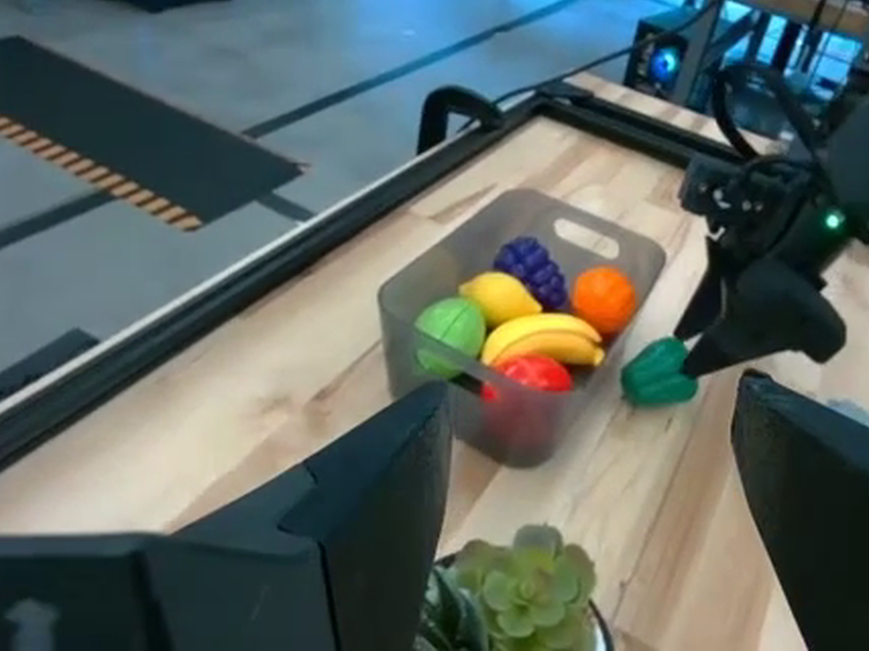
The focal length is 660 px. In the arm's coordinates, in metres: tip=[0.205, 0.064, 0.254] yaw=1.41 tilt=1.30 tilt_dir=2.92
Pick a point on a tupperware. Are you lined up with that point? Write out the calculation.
Tupperware: pixel (526, 428)
Where the gripper would land if it went straight down: below the picture
Gap right in the picture: about 0.032 m
Gap up in the picture: about 0.190 m
Picture right, in the arm's axes = (cos(yaw), sin(yaw)) = (cos(1.41), sin(1.41)) = (0.160, 0.987)
Picture up, in the arm's axes = (-sin(yaw), cos(yaw)) = (-0.987, 0.160)
Move = gap right * picture right + gap up * picture up = 0.032 * (0.160, 0.987) + 0.190 * (-0.987, 0.160) = (-0.182, 0.062) m
New position = tip + move = (0.205, 0.064) + (-0.182, 0.062) = (0.023, 0.126) m
Length of the move = sqrt((-0.182)^2 + 0.062^2) = 0.192 m
Lined up (within 0.02 m)? 0.192 >= 0.02, so no
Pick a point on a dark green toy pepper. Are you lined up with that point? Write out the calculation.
Dark green toy pepper: pixel (660, 375)
Where the gripper would land if it went straight down: below the picture
Gap right in the picture: about 0.131 m
Gap up in the picture: about 0.266 m
Picture right, in the arm's axes = (cos(yaw), sin(yaw)) = (cos(1.41), sin(1.41)) = (0.160, 0.987)
Picture up, in the arm's axes = (-sin(yaw), cos(yaw)) = (-0.987, 0.160)
Move = gap right * picture right + gap up * picture up = 0.131 * (0.160, 0.987) + 0.266 * (-0.987, 0.160) = (-0.242, 0.172) m
New position = tip + move = (0.205, 0.064) + (-0.242, 0.172) = (-0.037, 0.236) m
Length of the move = sqrt((-0.242)^2 + 0.172^2) = 0.297 m
Lined up (within 0.02 m)? 0.297 >= 0.02, so no
